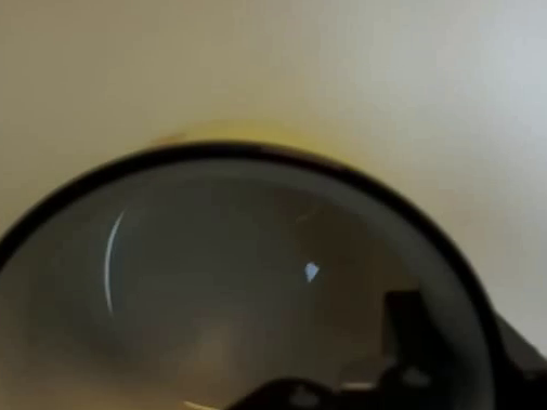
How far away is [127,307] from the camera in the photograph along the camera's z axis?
20.9 centimetres

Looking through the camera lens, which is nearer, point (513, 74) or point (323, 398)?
point (323, 398)

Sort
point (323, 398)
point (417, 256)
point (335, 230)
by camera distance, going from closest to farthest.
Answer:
point (323, 398) → point (417, 256) → point (335, 230)

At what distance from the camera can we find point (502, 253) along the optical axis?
8.63 inches

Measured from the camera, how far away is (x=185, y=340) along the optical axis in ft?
0.690

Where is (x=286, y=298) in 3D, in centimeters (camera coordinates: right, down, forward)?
(0.4, 2.5, 20.7)

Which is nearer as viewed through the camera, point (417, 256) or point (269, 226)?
point (417, 256)

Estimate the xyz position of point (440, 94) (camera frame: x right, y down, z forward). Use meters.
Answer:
(0.044, -0.029, 0.210)

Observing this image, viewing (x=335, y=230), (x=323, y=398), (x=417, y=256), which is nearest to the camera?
(x=323, y=398)

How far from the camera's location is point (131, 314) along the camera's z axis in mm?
209

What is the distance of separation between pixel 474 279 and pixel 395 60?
87 millimetres

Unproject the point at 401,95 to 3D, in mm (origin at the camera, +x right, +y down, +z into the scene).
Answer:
(34, -29, 211)

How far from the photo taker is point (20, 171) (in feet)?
0.718

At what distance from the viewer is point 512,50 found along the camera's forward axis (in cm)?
20.7

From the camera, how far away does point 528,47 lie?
20.7 cm

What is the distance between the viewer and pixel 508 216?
21.7cm

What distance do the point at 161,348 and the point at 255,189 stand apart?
49 millimetres

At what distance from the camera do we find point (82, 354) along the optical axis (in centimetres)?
19.6

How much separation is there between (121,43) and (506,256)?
4.67 inches

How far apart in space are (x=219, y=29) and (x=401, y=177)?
62mm

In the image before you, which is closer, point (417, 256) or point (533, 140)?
point (417, 256)

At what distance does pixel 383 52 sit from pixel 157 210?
0.072m
